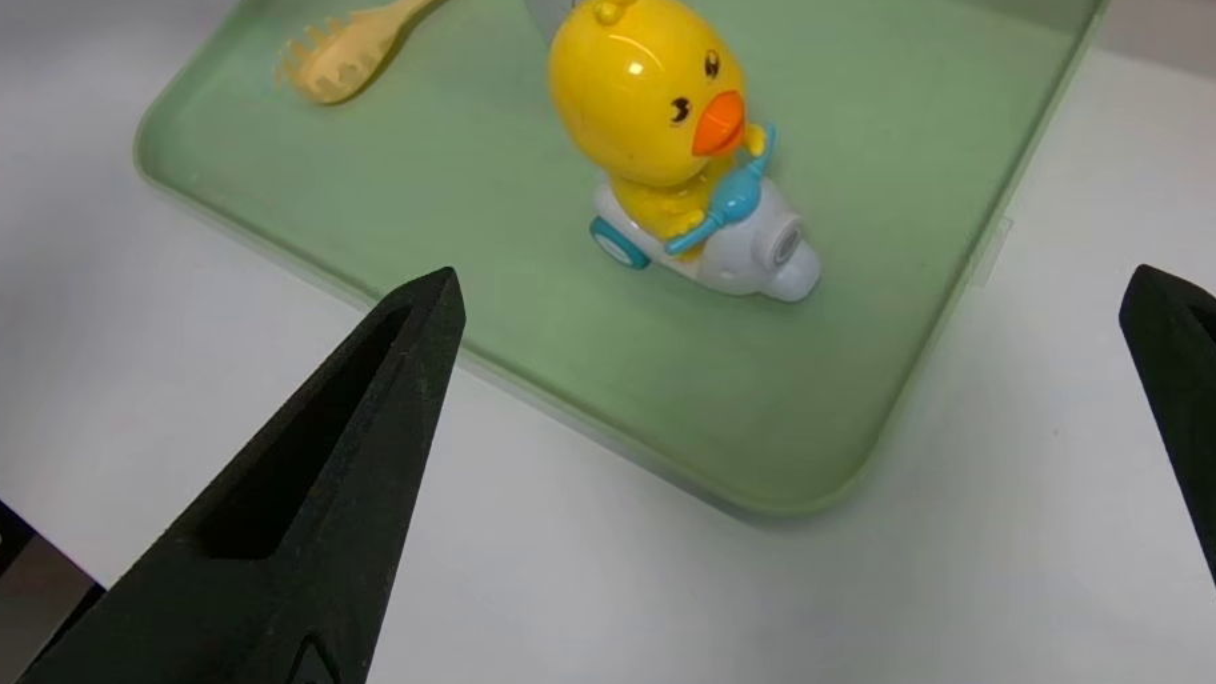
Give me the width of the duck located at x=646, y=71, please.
about 5.1 cm
